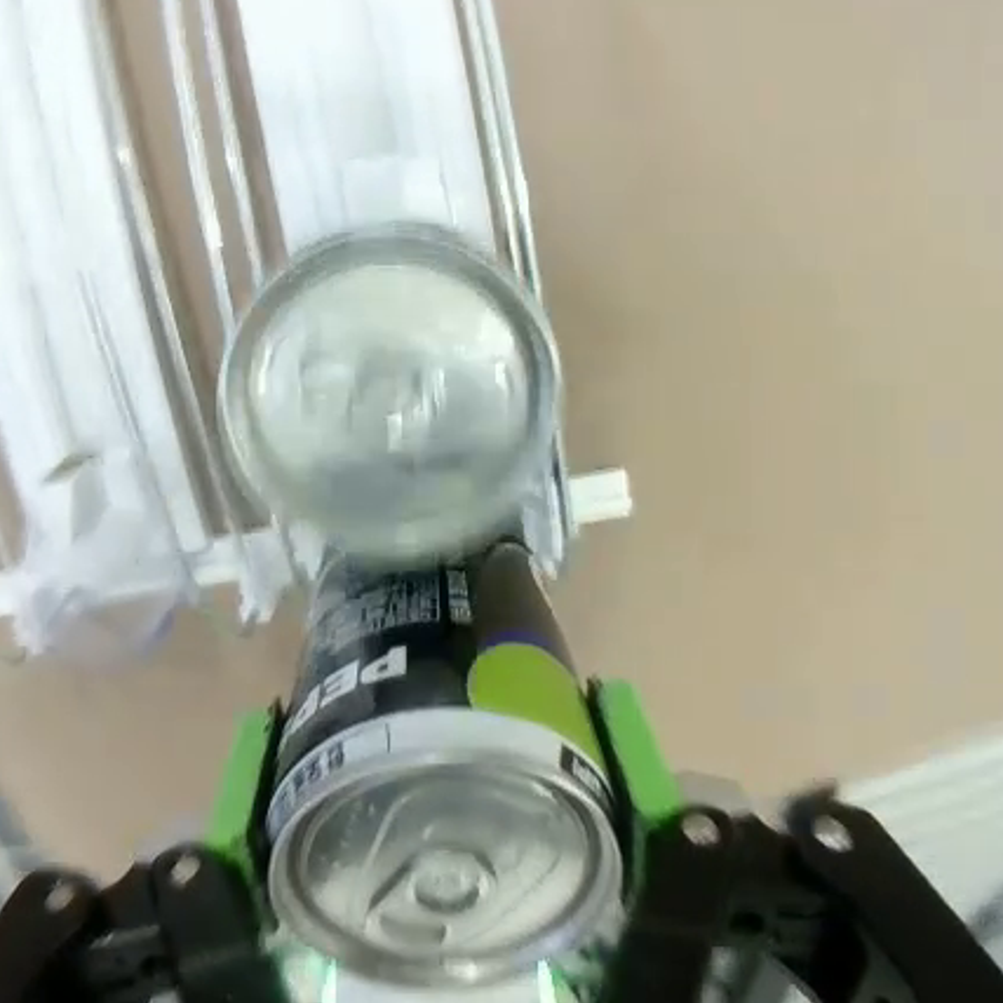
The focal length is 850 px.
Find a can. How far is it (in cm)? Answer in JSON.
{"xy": [445, 851], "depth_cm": 11.0}
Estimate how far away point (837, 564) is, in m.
0.309
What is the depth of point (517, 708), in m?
0.117
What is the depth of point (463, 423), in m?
0.136
